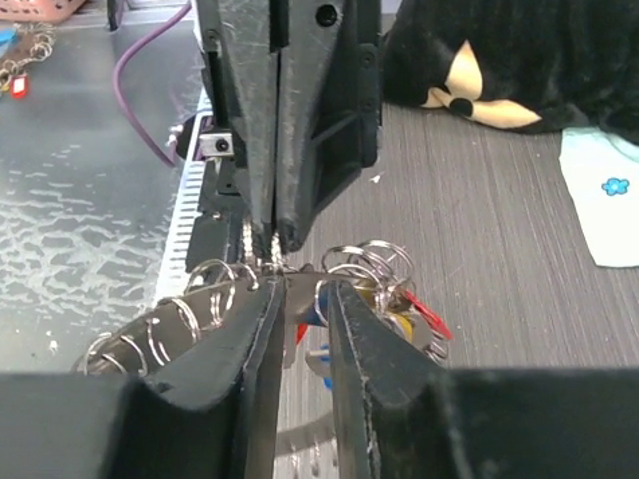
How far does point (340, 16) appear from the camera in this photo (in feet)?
0.572

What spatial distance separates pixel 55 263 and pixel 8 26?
50.9cm

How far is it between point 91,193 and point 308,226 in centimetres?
54.0

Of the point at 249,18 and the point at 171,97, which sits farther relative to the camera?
the point at 171,97

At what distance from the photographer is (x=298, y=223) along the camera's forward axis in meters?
0.155

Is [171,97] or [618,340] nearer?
[618,340]

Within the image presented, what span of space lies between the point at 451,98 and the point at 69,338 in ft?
1.629

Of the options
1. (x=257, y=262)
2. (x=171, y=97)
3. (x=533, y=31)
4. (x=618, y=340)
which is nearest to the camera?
(x=257, y=262)

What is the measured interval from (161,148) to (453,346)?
0.423 meters

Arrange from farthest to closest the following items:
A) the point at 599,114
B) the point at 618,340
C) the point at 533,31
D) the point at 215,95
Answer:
the point at 599,114 → the point at 533,31 → the point at 618,340 → the point at 215,95

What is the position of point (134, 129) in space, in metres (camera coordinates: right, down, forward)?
(-0.242, -0.144, 0.683)

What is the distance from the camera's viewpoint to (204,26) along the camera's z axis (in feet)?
0.656

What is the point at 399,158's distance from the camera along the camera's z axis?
0.622m

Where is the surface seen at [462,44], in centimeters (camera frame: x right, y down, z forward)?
(15.7, -21.4, 57.4)

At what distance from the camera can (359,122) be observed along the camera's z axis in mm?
211

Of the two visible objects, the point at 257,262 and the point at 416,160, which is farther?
the point at 416,160

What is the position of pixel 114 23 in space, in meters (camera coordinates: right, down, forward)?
(-0.323, -0.341, 0.814)

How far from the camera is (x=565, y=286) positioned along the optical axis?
514mm

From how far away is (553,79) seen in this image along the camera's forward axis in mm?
565

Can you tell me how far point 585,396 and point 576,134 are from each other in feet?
2.147

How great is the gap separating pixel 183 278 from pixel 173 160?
0.172m

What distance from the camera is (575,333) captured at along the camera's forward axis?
488mm

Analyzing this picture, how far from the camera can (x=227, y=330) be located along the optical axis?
0.336 ft
